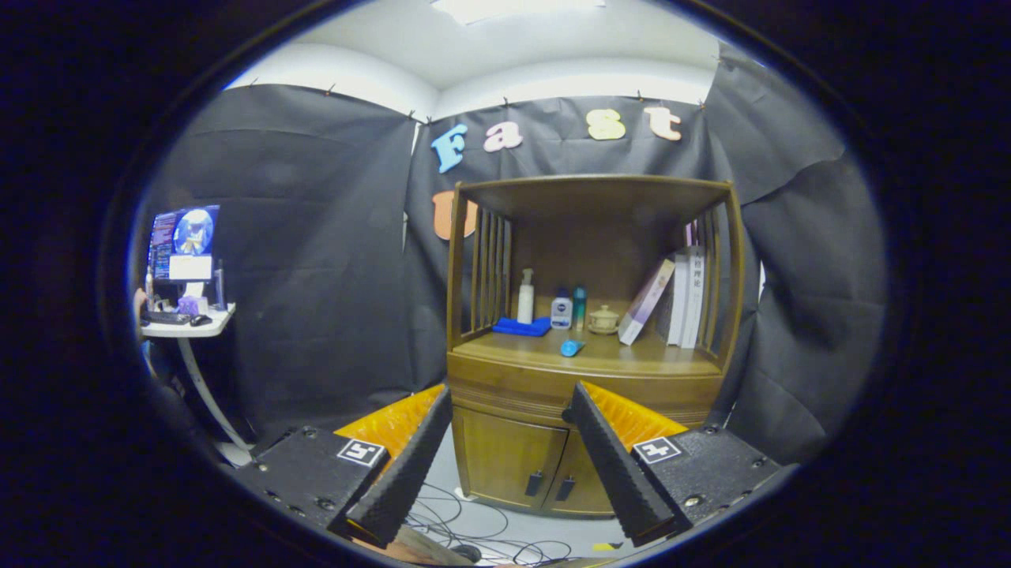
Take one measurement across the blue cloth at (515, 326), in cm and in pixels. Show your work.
Actual span ~ 15.1 cm
Edges: (493, 327), (549, 326)
Apparent span = sqrt((549 - 493)**2 + (327 - 326)**2) = 56 px
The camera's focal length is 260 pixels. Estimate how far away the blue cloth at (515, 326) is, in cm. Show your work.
Depth = focal length * actual span / apparent span = 260 * 15.1 / 56 = 70.1 cm
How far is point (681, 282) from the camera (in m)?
0.490
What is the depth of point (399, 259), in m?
1.244
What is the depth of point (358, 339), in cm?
105.3
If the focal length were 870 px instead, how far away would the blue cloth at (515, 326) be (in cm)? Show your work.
Depth = focal length * actual span / apparent span = 870 * 15.1 / 56 = 234.6 cm
